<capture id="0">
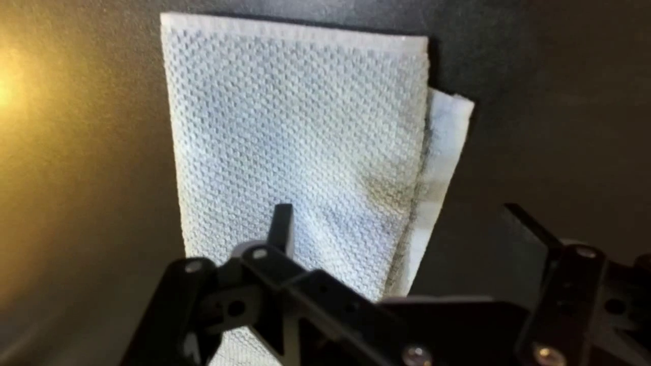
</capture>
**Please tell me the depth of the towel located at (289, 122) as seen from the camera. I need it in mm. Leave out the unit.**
211

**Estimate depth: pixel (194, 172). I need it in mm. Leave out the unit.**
224

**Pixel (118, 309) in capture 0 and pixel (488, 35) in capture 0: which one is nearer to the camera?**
pixel (488, 35) in capture 0

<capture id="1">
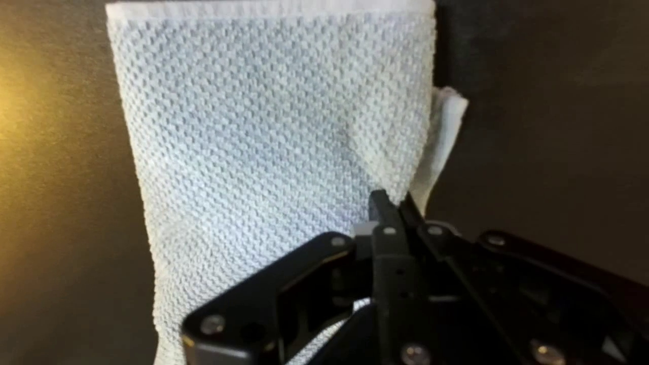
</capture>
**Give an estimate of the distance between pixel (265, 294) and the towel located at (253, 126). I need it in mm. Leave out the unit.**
88

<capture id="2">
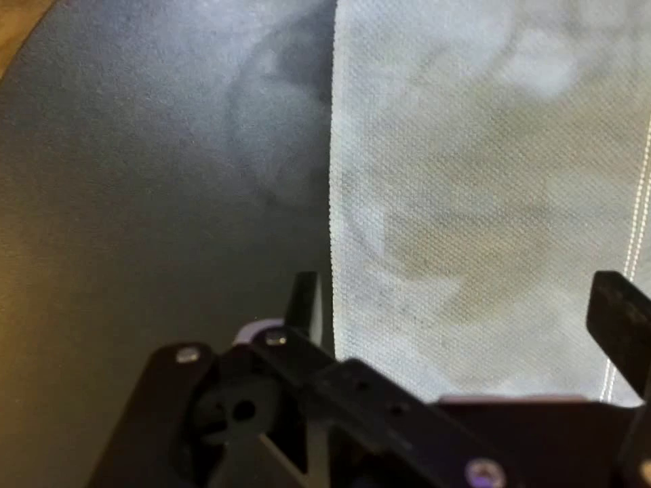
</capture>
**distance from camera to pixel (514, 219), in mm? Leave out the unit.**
430

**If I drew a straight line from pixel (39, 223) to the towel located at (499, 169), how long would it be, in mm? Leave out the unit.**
391

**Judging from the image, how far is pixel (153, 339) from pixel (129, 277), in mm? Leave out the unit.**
64

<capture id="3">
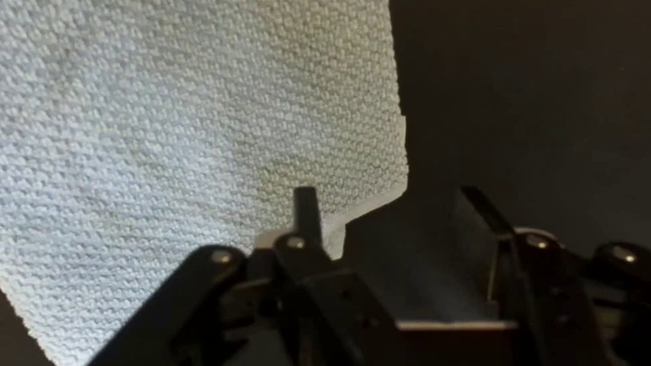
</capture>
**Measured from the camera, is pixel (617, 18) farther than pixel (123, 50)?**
yes

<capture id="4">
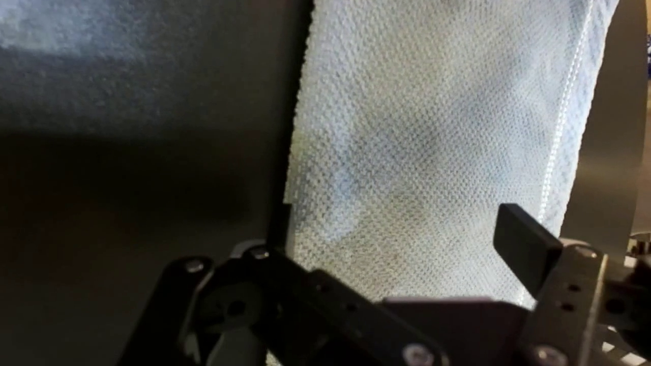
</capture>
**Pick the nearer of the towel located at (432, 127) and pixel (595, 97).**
towel located at (432, 127)

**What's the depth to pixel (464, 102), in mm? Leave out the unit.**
241

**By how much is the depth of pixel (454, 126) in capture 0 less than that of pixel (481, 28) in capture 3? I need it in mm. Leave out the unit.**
45

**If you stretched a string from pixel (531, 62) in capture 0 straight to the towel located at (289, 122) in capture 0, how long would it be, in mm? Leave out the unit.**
126

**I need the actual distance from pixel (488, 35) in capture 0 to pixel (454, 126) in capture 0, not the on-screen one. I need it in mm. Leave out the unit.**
46

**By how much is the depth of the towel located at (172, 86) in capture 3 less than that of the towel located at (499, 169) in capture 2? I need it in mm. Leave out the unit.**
236

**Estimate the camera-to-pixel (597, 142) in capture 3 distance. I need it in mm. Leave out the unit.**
308

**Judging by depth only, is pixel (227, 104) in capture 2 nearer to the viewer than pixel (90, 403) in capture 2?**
yes

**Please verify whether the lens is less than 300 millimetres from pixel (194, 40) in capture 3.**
yes

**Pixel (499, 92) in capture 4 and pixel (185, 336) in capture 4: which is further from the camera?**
pixel (499, 92) in capture 4

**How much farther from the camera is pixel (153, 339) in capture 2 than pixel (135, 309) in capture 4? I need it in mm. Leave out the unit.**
331

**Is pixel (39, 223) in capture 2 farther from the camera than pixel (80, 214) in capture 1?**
yes

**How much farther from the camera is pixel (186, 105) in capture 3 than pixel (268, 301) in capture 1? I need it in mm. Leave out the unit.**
93

